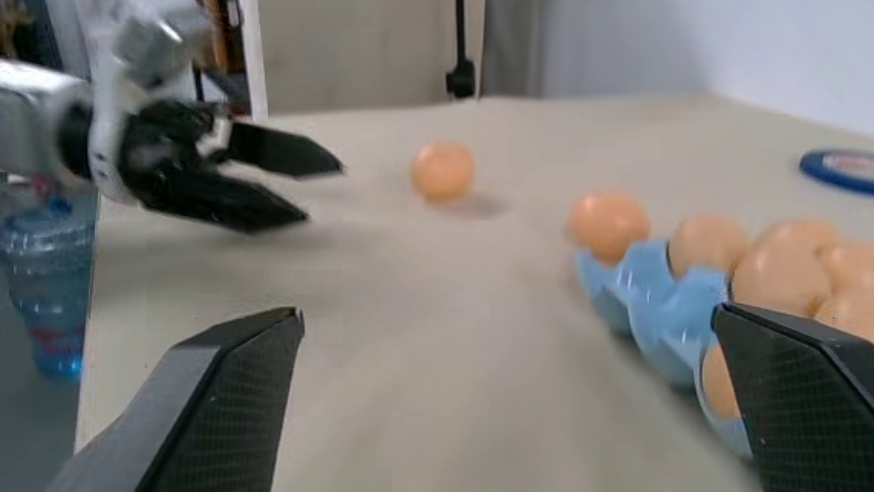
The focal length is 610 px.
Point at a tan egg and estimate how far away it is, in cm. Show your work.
Position in the image: (709, 239)
Endpoints: (669, 247), (749, 240)
Apparent size = sqrt((749 - 669)**2 + (247 - 240)**2) = 80 px
True size ~ 3.7 cm
Distance = focal length * true size / apparent size = 610 * 3.7 / 80 = 28.2 cm
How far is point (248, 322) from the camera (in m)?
0.088
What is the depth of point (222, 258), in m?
0.347
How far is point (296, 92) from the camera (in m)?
1.004
